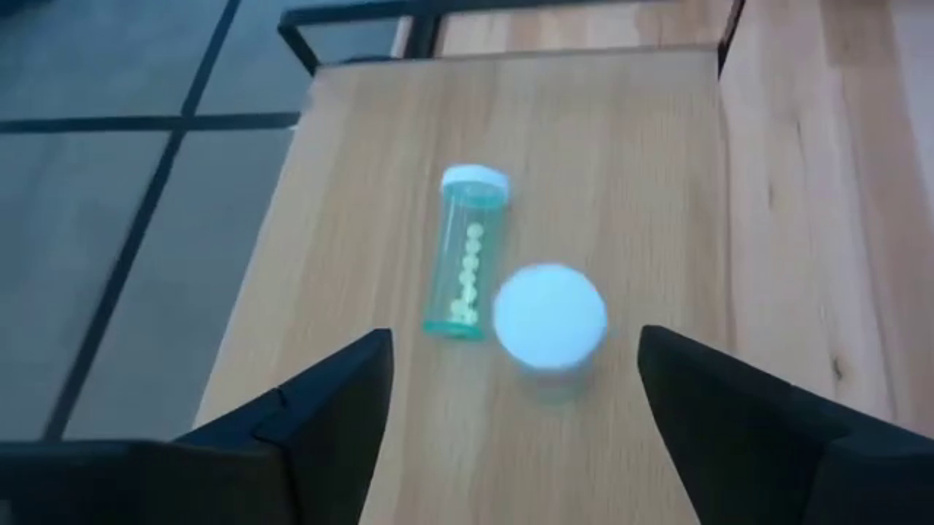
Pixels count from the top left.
Q: How far forward, along the gripper's axis, is the pale teal-green medicine bottle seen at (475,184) from the tips of the jaws?
A: 0.080 m
Q: move needed by the fingertips to reach the white cap seen at (549,308), gripper frame
A: 0.009 m to the right, then 0.006 m up, then 0.009 m forward
Q: I need to point straight at the pale teal-green medicine bottle. How much left/right, how much up/down?
A: 0.009 m to the left, then 0.024 m up
